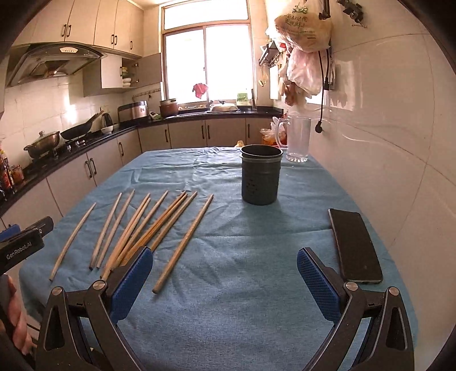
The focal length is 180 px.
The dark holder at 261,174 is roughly 7.1 centimetres across.
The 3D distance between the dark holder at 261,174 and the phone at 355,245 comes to 20.2 centimetres.
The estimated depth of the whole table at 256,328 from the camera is 13.9 centimetres.
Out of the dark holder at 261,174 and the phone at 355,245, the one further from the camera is the dark holder.
